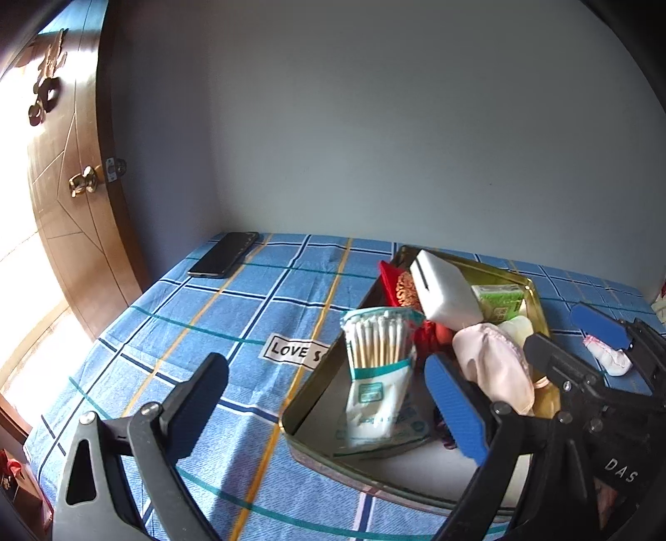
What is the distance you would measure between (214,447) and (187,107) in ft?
1.902

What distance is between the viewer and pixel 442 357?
10.0 cm

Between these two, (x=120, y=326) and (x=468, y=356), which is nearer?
(x=468, y=356)

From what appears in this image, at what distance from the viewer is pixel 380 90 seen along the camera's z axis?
1.015 ft

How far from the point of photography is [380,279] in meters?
0.260

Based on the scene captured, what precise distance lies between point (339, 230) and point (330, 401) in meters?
0.337

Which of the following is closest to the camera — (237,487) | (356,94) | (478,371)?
(237,487)

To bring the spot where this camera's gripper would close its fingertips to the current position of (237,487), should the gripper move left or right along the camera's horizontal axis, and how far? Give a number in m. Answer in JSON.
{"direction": "left", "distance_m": 0.063}

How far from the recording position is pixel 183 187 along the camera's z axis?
48.3 cm

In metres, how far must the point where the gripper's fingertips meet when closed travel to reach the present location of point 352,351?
0.050

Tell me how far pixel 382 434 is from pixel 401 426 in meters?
0.021

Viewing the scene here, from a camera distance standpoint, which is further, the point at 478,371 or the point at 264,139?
the point at 264,139

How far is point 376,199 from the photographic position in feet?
1.364

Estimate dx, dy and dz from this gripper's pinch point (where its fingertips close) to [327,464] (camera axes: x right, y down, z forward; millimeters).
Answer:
(1, 69, -10)

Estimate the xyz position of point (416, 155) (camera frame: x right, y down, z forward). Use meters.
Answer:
(0.148, -0.210, 0.358)

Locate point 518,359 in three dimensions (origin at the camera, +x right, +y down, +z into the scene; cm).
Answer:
(16.3, 6.3, 16.2)

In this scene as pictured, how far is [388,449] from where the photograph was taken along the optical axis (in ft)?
0.478

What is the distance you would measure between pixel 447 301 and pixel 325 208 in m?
0.308

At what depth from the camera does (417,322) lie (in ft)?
0.624

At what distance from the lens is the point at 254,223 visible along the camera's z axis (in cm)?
49.9

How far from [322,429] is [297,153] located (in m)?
0.413

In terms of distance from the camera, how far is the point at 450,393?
0.269 feet

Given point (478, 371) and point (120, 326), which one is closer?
point (478, 371)

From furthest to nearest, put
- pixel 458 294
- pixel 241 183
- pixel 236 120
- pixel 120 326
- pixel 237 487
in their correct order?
pixel 241 183
pixel 236 120
pixel 120 326
pixel 458 294
pixel 237 487

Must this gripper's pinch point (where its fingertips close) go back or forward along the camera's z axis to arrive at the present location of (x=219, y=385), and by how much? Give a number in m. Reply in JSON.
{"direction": "back", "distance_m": 0.034}

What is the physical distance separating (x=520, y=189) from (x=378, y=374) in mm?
419

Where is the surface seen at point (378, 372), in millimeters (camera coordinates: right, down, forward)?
(36, 60, 163)
